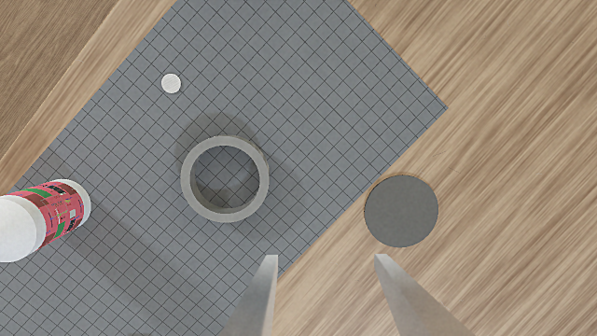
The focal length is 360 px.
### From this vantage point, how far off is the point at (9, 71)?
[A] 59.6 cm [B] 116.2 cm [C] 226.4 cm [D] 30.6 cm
[B]

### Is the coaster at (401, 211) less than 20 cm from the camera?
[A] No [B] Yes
[A]

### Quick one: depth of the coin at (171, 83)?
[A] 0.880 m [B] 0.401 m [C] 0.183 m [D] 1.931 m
[B]

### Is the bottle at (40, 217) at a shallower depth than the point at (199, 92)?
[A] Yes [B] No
[A]

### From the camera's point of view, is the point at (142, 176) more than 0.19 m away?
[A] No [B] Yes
[B]

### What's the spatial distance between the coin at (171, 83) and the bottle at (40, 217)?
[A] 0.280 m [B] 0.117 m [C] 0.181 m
[C]

